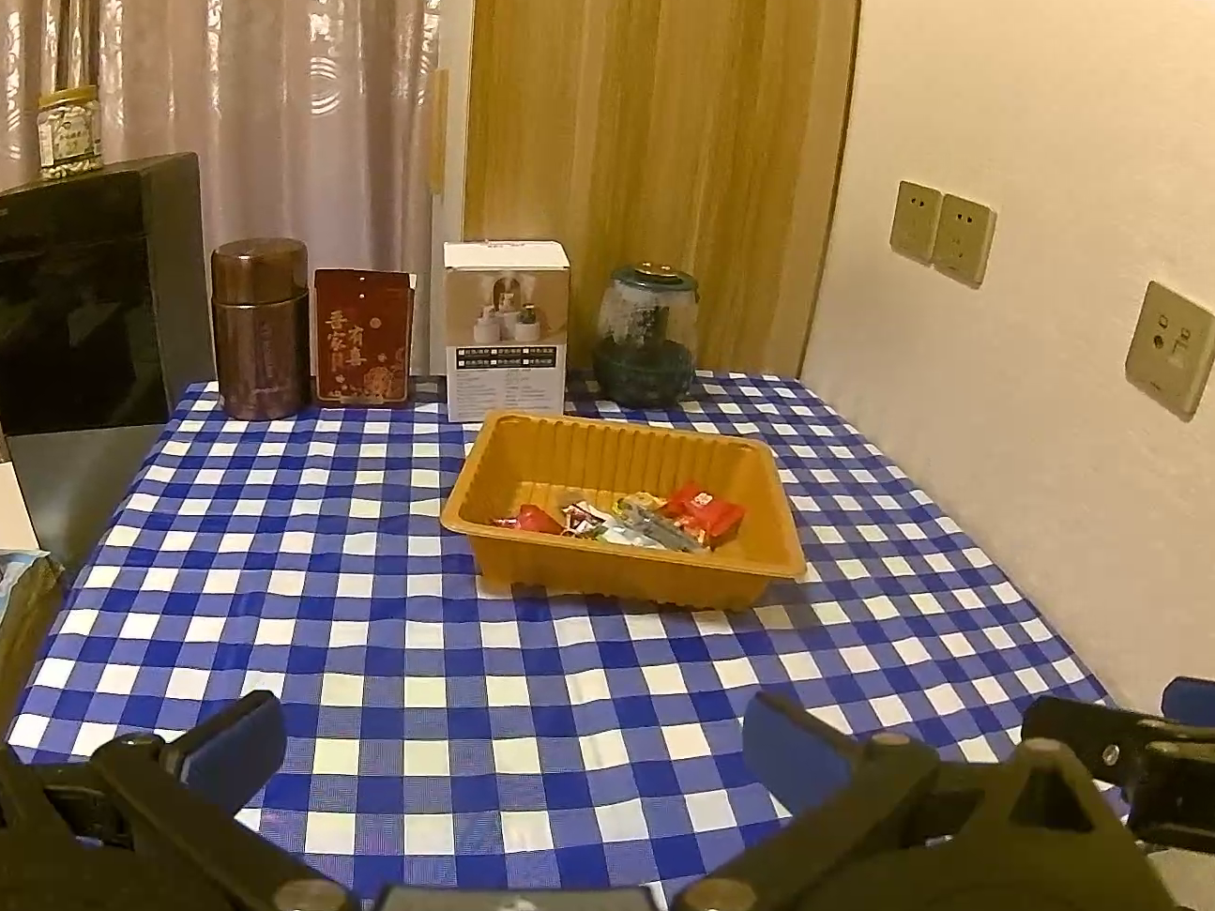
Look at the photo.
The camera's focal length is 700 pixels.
Q1. Should someone behind the camera, looking the same way, grab the brown canister with their left or right hand if they want to reach across their body?
A1. right

Q2. Suppose the image is mirrored so that its top and bottom trade places. Is the brown canister then on the left or right side?
A2. left

